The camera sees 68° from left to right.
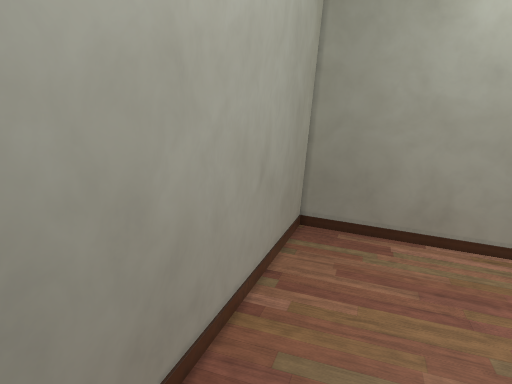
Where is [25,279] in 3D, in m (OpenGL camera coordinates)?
(-0.353, -0.134, -0.584)

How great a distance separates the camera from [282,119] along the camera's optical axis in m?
2.035

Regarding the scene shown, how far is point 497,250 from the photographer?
2.648 meters

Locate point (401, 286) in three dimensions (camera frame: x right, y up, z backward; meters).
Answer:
(0.783, -0.508, -2.049)

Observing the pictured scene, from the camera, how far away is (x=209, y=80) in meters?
1.107

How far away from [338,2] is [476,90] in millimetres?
1115

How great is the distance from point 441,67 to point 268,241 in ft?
5.523

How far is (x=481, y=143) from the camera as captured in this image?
257.4cm

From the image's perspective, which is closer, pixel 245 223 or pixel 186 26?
pixel 186 26

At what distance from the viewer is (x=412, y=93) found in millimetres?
2646

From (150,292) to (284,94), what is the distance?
1.360 m

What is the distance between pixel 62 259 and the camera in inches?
25.65

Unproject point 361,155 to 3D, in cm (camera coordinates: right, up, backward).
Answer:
(78.1, 27.0, -281.9)

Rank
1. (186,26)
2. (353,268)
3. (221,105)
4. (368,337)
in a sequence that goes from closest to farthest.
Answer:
(186,26)
(221,105)
(368,337)
(353,268)

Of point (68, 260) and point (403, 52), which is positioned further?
point (403, 52)

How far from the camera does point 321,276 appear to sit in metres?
2.088

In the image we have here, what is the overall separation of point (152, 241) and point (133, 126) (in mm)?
291

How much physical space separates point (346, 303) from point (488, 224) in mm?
1486

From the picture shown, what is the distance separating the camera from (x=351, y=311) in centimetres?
173.5

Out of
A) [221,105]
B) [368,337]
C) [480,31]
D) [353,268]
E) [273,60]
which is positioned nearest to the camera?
[221,105]

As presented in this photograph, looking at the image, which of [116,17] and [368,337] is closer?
[116,17]

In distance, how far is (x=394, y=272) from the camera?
2.233 m

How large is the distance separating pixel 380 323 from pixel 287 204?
40.72 inches
